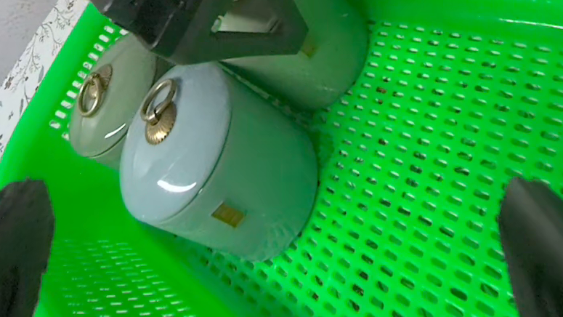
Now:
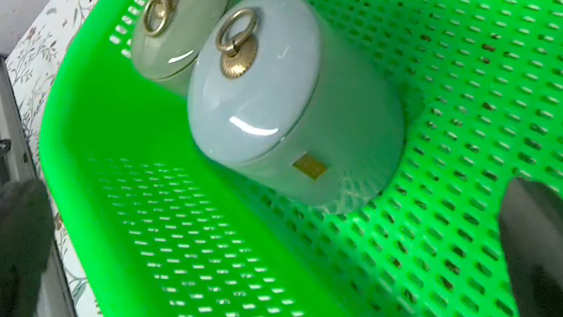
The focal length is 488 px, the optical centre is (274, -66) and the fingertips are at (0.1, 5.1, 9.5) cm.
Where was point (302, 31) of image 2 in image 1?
[214, 94]
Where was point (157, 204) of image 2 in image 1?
[98, 277]
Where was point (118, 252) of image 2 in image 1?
out of view
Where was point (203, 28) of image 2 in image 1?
[133, 103]
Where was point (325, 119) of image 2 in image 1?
[241, 171]
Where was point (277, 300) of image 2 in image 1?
out of view
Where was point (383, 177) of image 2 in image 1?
[302, 219]
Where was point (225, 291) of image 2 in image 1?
out of view
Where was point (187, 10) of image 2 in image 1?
[118, 88]
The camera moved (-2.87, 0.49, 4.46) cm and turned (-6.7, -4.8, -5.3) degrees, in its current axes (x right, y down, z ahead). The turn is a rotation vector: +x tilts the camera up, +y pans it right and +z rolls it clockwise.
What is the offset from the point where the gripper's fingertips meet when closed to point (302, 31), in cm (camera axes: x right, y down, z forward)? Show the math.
Match in image 1: (214, 94)
Lens distortion: small
Without the rotation = (214, 94) rotated by (6.7, 4.8, 5.3) degrees = (245, 28)
Disparity in x = 245 - 302 = -57 px
Pixels from centre = 245 - 274 = -29 px
Depth = (focal length * move right - pixels from centre * move ahead) / disparity = (488 * (-2.87) - (-29) * 4.46) / (-57) = (-1400.56 - (-129.34)) / (-57) = -1271.22 / (-57) = 22.3 cm
Right of the camera ~ 1.3 cm
Down from the camera ~ 4.1 cm
Offset = (right, down, depth) - fingertips = (1.3, 4.1, 22.3) - (0.1, 5.1, 9.5) = (1.2, -1.0, 12.8) cm
Would closing now pinch that exact spot? no
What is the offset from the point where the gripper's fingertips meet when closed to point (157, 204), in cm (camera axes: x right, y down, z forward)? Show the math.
Match in image 1: (98, 277)
Lens distortion: small
Without the rotation = (98, 277) rotated by (6.7, 4.8, 5.3) degrees = (128, 176)
Disparity in x = 128 - 157 = -29 px
Pixels from centre = 128 - 274 = -146 px
Depth = (focal length * move right - pixels from centre * move ahead) / disparity = (488 * (-2.87) - (-146) * 4.46) / (-29) = (-1400.56 - (-651.16)) / (-29) = -749.4 / (-29) = 25.8 cm
Right of the camera ~ -6.2 cm
Down from the camera ~ 13.3 cm
Offset = (right, down, depth) - fingertips = (-6.2, 13.3, 25.8) - (0.1, 5.1, 9.5) = (-6.3, 8.2, 16.3) cm
Would closing now pinch that exact spot? no
